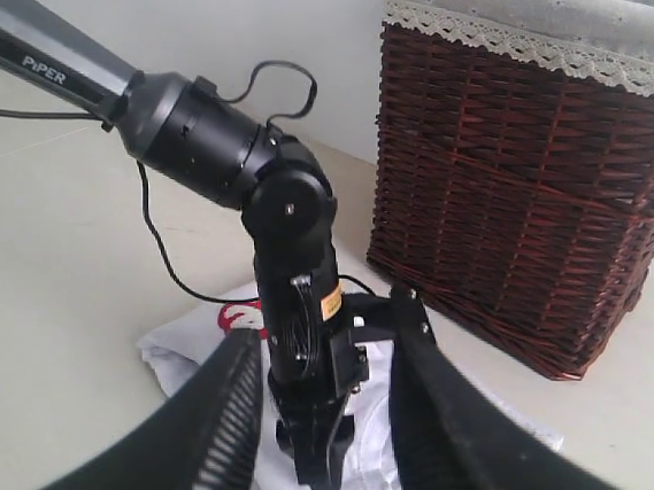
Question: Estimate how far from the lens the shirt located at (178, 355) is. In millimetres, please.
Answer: It's 592 millimetres away.

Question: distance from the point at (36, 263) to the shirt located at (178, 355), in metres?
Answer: Best guess: 0.24 metres.

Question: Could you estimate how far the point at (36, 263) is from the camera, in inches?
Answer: I'd say 27 inches.

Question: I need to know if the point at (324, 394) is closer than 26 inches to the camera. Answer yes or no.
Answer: yes

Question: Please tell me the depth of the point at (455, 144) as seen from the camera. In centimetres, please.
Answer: Looks like 55 centimetres.

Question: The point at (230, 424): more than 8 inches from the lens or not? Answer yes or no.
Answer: no

